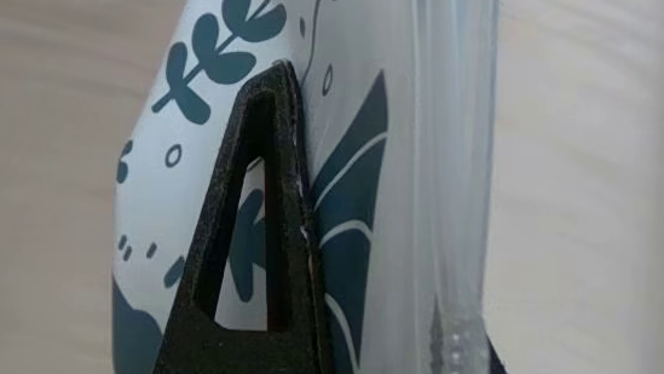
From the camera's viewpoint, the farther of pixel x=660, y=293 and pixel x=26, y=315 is pixel x=660, y=293.
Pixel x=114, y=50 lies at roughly 26 centimeters from the camera.
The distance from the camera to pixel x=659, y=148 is 27 centimeters.
